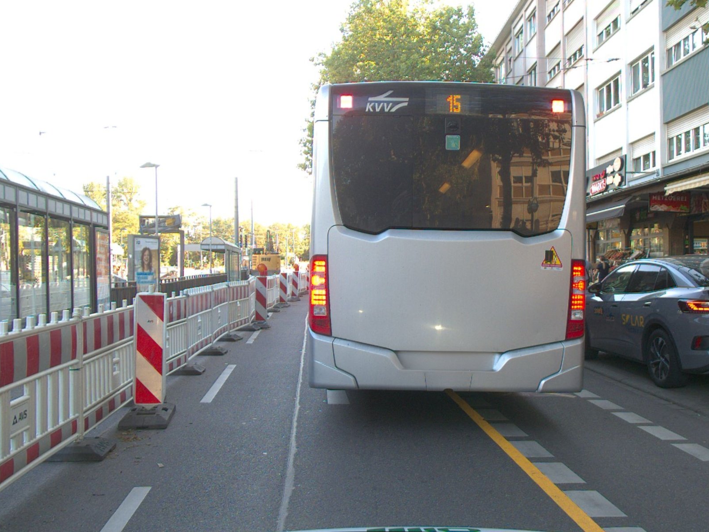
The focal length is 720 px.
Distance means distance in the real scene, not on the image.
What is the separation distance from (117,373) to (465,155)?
3739 millimetres

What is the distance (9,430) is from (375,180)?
338cm

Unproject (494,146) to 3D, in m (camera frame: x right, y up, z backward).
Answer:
(1.23, 1.00, -6.22)

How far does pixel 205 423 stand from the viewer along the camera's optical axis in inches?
275

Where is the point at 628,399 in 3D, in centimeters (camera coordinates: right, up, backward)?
(322, -150, -831)

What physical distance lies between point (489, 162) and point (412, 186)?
0.71 metres

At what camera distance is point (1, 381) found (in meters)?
4.32

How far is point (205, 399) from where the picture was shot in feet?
26.3

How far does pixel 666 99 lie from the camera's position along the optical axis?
22.3 meters

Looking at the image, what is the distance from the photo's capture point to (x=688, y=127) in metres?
21.1

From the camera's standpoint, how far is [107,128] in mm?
23252

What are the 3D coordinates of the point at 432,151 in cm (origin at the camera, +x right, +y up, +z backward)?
(69, 96, -623)

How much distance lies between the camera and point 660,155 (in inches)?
887

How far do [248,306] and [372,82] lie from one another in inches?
422

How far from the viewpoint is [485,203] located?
6.24m

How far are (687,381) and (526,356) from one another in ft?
12.1

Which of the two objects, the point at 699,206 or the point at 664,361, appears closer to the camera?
the point at 664,361

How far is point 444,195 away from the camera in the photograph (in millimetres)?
6263

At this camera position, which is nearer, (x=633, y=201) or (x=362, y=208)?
(x=362, y=208)

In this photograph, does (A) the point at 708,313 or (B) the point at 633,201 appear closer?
(A) the point at 708,313

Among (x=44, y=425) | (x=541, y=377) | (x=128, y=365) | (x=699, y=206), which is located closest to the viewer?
(x=44, y=425)

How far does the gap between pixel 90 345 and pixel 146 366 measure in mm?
789

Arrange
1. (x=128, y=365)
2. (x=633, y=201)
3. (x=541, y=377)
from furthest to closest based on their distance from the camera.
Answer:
(x=633, y=201) > (x=128, y=365) > (x=541, y=377)
